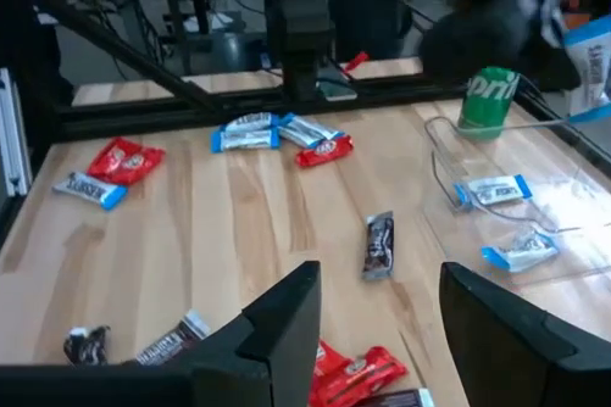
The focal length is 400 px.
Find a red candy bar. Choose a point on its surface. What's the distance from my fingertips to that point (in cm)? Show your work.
Where the fingertips would meet: at (391, 284), depth ≈ 10.9 cm
Red candy bar: at (332, 150), depth ≈ 53.5 cm
Forward = object depth - fingertip depth = 53.5 - 10.9 = 42.6 cm
Right of the fingertips ≈ -3.9 cm
Down from the fingertips ≈ -10.9 cm
Distance = sqrt(forward^2 + right^2 + down^2) = sqrt(42.6^2 + (-3.9)^2 + (-10.9)^2) = 44.1 cm
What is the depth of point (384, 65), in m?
0.754
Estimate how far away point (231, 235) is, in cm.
42.5
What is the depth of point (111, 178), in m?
0.471
